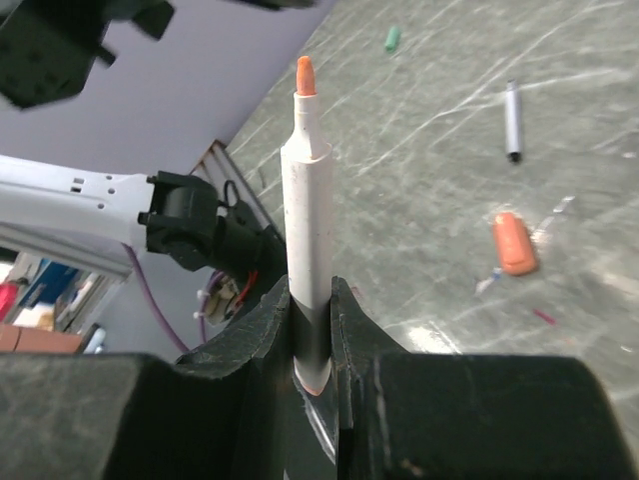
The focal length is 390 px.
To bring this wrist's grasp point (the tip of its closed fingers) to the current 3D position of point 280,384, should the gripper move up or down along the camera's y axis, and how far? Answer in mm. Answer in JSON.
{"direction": "down", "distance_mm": 17}

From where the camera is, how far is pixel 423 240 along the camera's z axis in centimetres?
36.0

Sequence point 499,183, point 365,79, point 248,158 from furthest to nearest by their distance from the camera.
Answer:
point 248,158, point 365,79, point 499,183

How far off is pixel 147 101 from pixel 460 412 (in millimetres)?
692

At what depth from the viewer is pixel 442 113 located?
0.401 m

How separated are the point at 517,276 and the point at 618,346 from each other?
76mm

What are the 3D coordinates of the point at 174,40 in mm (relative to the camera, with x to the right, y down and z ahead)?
(-229, -296, 584)

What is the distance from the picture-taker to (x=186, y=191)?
1.325ft

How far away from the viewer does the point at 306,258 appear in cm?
10.7

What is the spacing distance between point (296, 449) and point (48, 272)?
2.585ft

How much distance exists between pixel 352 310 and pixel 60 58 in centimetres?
22.7

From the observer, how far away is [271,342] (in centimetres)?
8.5

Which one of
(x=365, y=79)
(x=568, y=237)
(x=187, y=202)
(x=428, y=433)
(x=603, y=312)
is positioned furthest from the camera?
(x=365, y=79)

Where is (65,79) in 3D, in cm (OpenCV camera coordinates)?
(-15.4, -9.3, 22.9)

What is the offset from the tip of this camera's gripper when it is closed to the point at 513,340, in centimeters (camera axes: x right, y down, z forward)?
(14.0, 5.5, 13.1)

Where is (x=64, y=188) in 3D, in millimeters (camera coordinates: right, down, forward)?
(-245, -46, 362)

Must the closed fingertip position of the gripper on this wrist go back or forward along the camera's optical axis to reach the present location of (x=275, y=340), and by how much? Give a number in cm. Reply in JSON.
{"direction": "back", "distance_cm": 6.2}

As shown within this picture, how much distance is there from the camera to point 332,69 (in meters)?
0.560

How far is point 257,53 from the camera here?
64.8 cm

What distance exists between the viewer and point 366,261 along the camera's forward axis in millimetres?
393

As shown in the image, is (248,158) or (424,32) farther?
(248,158)

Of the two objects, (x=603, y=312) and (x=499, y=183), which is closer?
(x=603, y=312)

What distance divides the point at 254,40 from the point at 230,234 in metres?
0.366

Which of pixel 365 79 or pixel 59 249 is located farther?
pixel 59 249

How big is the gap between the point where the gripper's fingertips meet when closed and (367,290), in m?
0.236

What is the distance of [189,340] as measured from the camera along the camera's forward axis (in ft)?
1.730

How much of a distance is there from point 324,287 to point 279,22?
640mm
